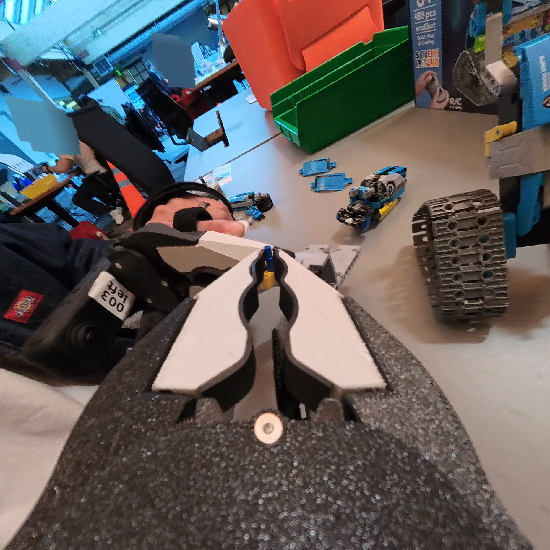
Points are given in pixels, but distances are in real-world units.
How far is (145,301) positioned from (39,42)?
7.26 metres

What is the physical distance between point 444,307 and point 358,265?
0.351ft

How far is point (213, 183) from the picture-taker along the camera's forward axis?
0.54 m

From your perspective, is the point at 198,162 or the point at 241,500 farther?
the point at 198,162

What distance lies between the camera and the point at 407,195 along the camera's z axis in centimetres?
31.9

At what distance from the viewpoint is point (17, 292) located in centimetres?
28.0

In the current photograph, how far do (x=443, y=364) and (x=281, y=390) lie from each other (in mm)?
129

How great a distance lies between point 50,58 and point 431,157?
24.627 feet

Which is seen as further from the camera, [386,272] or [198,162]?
[198,162]

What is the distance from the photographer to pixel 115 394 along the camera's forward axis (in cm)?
6.1

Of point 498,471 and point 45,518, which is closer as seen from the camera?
point 45,518

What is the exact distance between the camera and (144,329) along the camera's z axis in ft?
1.03

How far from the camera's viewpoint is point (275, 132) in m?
0.72

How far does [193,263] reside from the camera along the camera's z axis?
0.17m

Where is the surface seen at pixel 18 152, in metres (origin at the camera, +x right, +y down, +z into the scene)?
(-4.780, -2.290, 4.374)

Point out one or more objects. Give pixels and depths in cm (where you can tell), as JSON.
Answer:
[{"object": "blue pin", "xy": [268, 258]}, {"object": "grey tracked robot model", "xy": [460, 256], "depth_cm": 16.6}, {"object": "printed box", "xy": [430, 54], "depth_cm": 38.2}, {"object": "small blue-black assembly", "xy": [371, 201], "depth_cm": 28.5}, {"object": "table", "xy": [448, 392]}, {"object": "green bin", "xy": [340, 115], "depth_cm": 47.5}]

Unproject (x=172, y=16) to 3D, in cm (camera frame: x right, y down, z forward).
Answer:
(-202.2, -506.3, 466.9)

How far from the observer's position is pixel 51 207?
9.496ft
